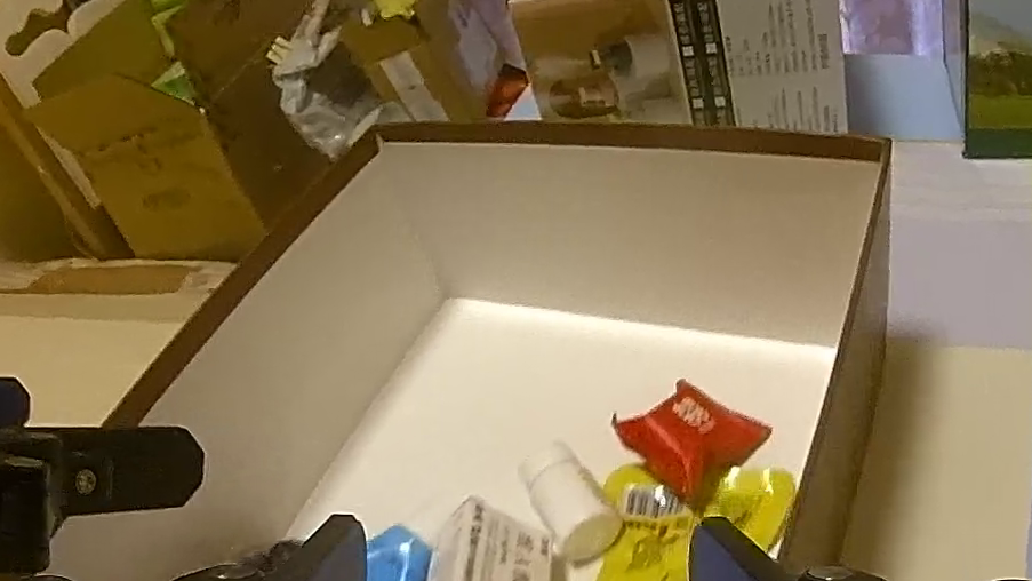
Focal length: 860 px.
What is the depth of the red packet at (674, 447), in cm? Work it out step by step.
True size ≈ 4.0 cm
Endpoints: (651, 475), (716, 401)
Apparent size = √((716 - 651)² + (475 - 401)²) = 98 px
Distance from the camera = focal length · true size / apparent size = 860 · 4.0 / 98 = 35.1 cm
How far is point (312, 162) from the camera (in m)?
1.15
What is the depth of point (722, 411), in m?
0.34
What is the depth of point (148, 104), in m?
0.93
